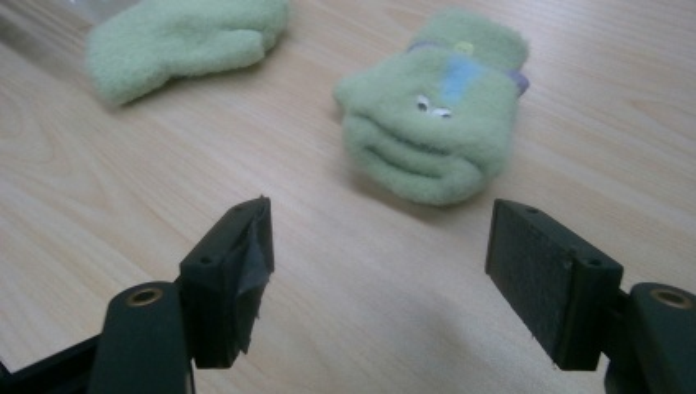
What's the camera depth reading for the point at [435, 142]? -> About 141 millimetres from the camera.
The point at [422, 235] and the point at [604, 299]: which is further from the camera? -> The point at [422, 235] is more distant.
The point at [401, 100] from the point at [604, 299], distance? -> Estimated: 105 millimetres.
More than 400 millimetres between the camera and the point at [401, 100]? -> No
